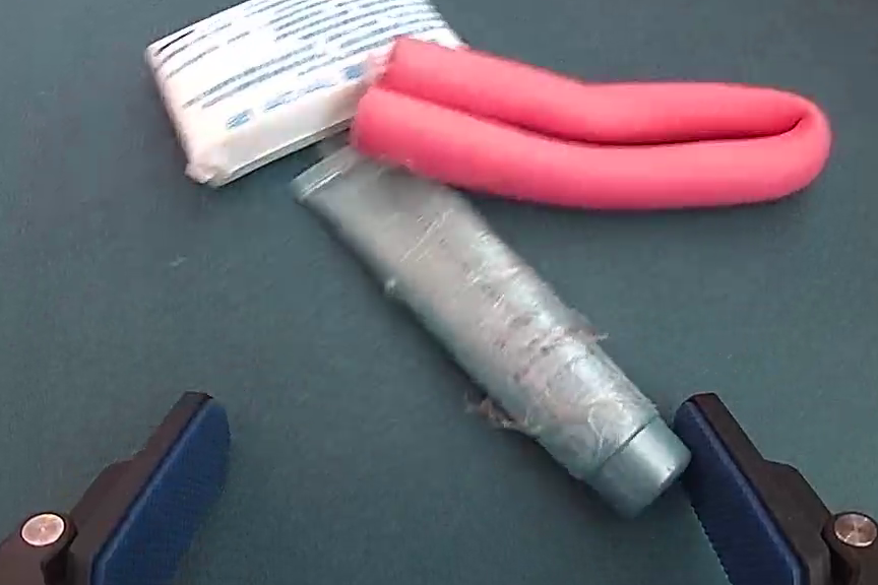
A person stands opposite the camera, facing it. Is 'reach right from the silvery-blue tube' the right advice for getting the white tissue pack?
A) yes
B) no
A) yes
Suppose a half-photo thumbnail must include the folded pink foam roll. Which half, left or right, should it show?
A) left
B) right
B) right
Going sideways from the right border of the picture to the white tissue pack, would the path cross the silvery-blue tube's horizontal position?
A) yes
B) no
A) yes
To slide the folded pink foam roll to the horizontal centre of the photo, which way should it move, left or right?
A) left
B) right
A) left
